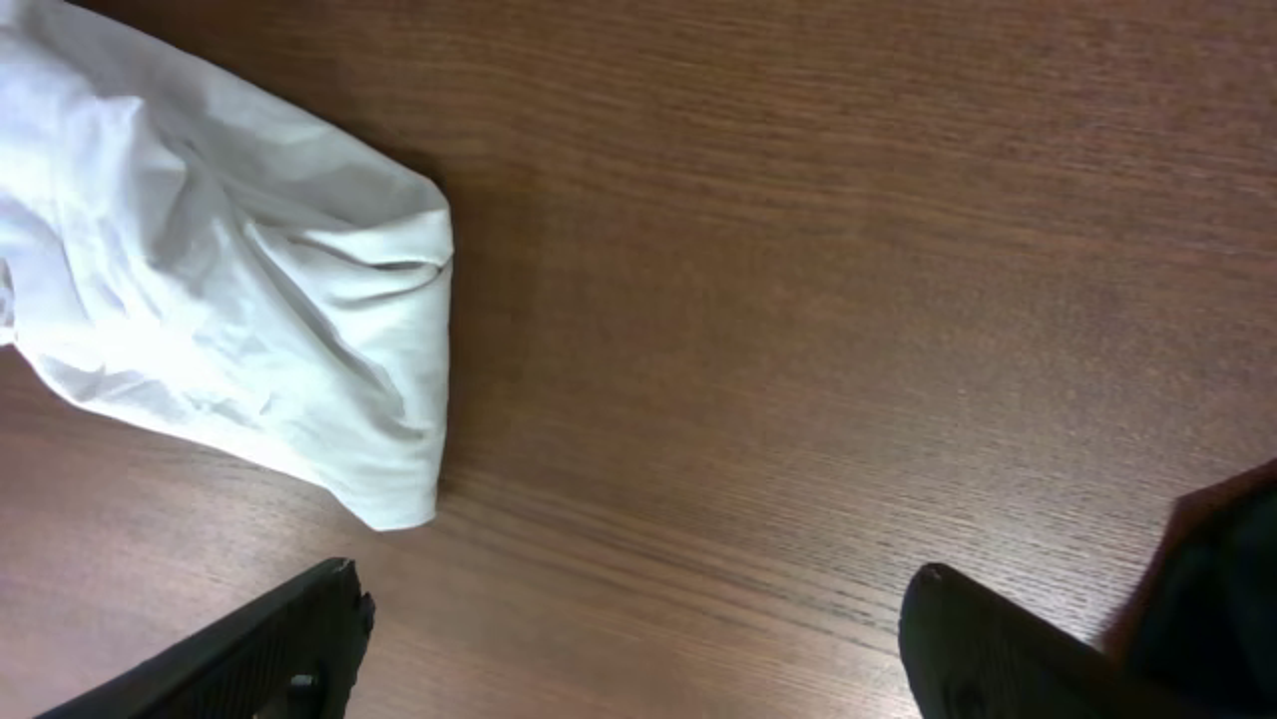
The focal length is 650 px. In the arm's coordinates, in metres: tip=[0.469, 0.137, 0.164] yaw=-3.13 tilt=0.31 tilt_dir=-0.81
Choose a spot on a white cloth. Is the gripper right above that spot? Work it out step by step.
White cloth: pixel (228, 246)
Where the gripper would land: (726, 360)
Offset right in the picture ≈ -0.185 m
Offset up in the picture ≈ 0.044 m
Picture right, in the arm's axes = (cos(yaw), sin(yaw)) = (cos(-3.13), sin(-3.13)) = (-1.000, -0.012)
Picture up, in the arm's axes = (-sin(yaw), cos(yaw)) = (0.012, -1.000)
Move = offset right × picture right + offset up × picture up = -0.185 × (-1.000, -0.012) + 0.044 × (0.012, -1.000) = (0.186, -0.042) m
Target = tip + move = (0.469, 0.137) + (0.186, -0.042) = (0.655, 0.095) m
Distance to move = √(0.186² + (-0.042)²) = 0.191 m
Lined up (within 0.02 m)? 0.191 ≥ 0.02, so no
